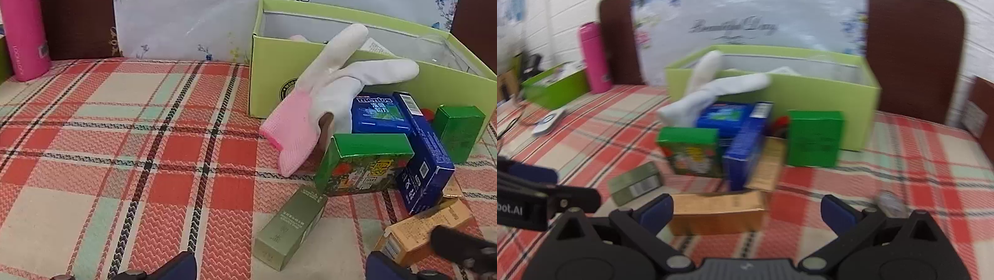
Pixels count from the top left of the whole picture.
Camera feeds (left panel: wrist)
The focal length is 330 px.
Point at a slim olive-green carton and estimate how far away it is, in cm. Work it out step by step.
Position in the image: (286, 230)
Opposite edges: (275, 214), (306, 236)
Apparent span = √((306 - 275)² + (236 - 214)²) = 38 px
Actual span ≈ 2.5 cm
Depth = focal length · actual span / apparent span = 330 · 2.5 / 38 = 21.7 cm
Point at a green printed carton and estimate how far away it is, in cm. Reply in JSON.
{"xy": [362, 164], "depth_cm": 23.0}
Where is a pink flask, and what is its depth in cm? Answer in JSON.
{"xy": [20, 13], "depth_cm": 30.2}
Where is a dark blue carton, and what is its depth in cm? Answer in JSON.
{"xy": [424, 159], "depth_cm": 23.9}
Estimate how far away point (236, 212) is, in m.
0.24
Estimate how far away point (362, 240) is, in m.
0.24
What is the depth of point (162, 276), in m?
0.11
